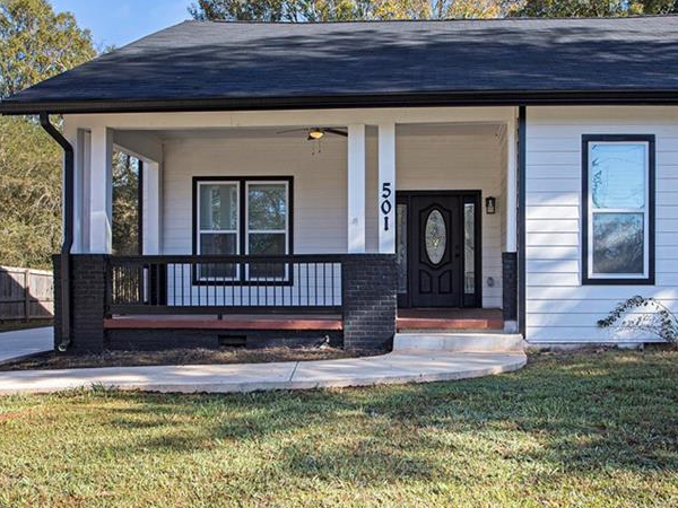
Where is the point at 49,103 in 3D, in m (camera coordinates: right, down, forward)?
(-3.39, -1.77, 8.66)

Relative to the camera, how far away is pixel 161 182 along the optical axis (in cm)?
1188

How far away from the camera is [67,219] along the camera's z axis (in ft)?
30.4

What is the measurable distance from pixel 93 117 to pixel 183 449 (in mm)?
6182

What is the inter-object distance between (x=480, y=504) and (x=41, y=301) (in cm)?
1840

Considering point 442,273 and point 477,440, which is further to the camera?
point 442,273

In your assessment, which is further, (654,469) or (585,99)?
(585,99)

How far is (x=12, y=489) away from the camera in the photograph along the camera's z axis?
3.63 metres

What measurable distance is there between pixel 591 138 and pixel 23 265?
21.4m

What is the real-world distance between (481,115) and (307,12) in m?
17.3

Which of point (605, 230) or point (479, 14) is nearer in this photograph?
point (605, 230)

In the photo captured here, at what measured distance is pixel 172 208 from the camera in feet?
39.2

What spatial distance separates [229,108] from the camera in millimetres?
8611

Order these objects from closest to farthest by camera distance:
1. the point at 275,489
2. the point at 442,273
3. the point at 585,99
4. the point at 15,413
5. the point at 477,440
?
the point at 275,489
the point at 477,440
the point at 15,413
the point at 585,99
the point at 442,273

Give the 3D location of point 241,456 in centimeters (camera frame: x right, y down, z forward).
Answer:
(-55, 116, 398)

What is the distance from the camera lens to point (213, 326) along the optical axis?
8850 mm

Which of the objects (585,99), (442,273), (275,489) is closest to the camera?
(275,489)

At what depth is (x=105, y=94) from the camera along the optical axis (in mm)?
8808

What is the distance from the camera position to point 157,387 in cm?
625

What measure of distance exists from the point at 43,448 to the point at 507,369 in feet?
13.9

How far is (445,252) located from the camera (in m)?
11.8

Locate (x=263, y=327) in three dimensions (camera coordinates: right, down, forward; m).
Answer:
(-0.92, 0.93, 8.74)

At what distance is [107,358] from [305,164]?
16.1 feet
